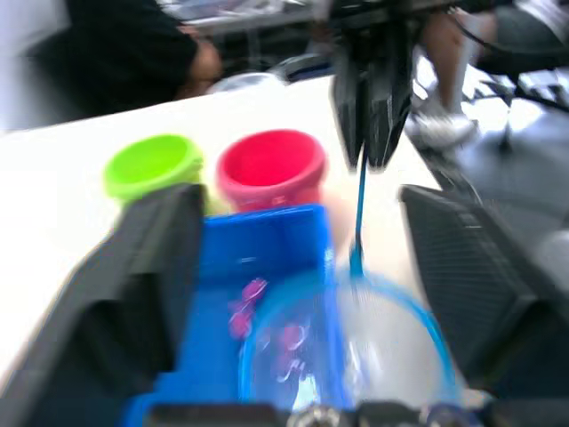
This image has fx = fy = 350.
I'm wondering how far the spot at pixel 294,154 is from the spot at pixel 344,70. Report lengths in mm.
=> 206 millimetres
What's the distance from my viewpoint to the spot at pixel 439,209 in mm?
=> 78 millimetres
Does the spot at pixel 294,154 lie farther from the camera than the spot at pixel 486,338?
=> yes
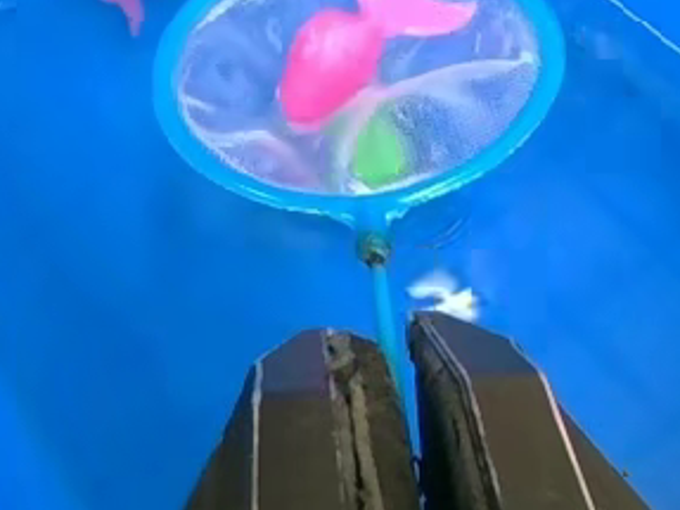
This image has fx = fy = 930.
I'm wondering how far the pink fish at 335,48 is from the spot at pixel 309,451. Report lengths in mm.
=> 130 millimetres
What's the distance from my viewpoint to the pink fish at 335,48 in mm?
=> 186 millimetres
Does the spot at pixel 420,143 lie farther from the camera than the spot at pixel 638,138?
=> no
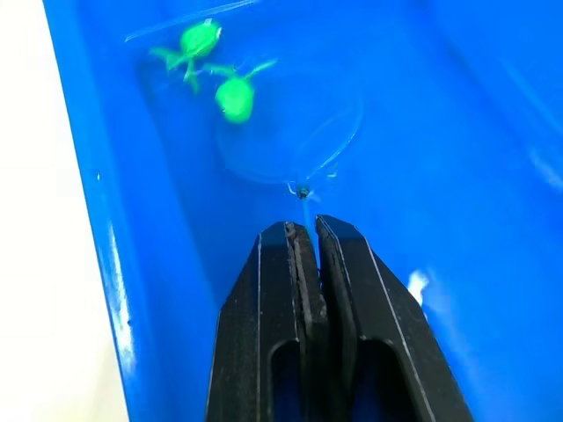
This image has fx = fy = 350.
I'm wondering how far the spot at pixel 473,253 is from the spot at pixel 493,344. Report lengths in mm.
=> 37 millimetres
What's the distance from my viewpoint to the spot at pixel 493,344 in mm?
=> 136 millimetres
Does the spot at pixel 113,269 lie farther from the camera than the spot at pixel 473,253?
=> no
